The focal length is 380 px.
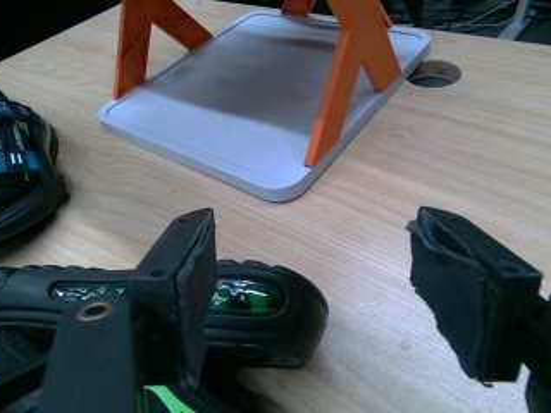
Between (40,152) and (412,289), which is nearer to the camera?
(412,289)

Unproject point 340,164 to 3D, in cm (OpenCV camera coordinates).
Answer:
(4.8, -3.1, 27.8)

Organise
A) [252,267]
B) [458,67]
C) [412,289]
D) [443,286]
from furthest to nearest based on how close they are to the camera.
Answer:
[458,67] → [412,289] → [252,267] → [443,286]

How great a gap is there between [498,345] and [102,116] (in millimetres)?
380

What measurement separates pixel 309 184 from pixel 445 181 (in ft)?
0.30

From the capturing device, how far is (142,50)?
0.38 metres

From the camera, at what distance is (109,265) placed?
24.9 cm

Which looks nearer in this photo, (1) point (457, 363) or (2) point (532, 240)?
(1) point (457, 363)

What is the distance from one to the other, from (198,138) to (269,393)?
20.8 cm

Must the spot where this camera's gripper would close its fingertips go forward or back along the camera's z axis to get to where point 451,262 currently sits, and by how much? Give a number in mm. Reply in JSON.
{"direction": "back", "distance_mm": 32}

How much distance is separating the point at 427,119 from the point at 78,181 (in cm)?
29.3

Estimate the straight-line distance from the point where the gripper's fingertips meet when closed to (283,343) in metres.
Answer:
0.05

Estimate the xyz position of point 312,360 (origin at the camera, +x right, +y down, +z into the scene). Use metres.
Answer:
(0.019, 0.077, 0.186)

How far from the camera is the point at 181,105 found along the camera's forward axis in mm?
355

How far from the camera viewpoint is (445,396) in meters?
0.17

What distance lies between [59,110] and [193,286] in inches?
16.41

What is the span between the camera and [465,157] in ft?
0.86

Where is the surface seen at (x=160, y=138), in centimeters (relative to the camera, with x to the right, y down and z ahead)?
(-9.7, -5.8, 32.1)

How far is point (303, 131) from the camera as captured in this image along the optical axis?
29.3cm

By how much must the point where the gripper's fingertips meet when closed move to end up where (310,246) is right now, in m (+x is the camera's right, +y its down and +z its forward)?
(0.011, 0.019, 0.120)

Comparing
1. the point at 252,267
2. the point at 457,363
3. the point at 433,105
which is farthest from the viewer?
the point at 433,105

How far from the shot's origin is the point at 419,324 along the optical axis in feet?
0.62

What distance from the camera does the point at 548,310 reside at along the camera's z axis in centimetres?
6.4

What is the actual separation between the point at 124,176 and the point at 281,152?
13.3 centimetres

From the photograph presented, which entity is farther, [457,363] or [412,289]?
[412,289]

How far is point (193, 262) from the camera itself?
0.254 feet

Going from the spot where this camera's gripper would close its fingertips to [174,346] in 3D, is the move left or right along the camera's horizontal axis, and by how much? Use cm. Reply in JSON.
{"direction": "left", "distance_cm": 3.0}
